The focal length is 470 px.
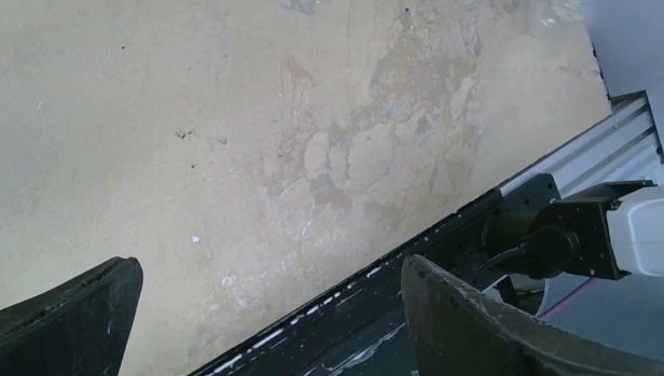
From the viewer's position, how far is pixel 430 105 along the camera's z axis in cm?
47.9

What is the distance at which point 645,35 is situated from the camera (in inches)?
22.99

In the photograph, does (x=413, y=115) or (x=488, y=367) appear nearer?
(x=488, y=367)

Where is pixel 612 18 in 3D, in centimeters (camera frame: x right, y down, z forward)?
(34.4, -20.8, 59.9)

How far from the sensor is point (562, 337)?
8.6 centimetres

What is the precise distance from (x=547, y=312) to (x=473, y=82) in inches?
10.55

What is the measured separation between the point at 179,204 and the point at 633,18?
0.57 metres

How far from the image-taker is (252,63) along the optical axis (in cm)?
39.5

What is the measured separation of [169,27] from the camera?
363 mm

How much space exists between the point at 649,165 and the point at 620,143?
2.35 inches

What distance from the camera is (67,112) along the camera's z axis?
32.8cm

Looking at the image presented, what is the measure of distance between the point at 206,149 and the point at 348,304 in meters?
0.19

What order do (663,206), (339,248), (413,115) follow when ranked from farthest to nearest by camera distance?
1. (413,115)
2. (339,248)
3. (663,206)

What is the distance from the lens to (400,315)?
0.45m

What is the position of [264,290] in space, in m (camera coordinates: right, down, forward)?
(-0.059, 0.088, 0.396)

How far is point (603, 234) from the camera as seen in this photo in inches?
14.27

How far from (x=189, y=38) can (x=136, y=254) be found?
0.589 feet

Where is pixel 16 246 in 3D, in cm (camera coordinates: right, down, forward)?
(-22.6, 4.2, 31.2)

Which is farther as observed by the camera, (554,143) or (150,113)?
(554,143)

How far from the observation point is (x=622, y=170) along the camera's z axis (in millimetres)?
603

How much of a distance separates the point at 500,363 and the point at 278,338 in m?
0.34

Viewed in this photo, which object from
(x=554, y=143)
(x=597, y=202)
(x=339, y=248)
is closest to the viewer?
(x=597, y=202)

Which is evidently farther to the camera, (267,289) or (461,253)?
(461,253)
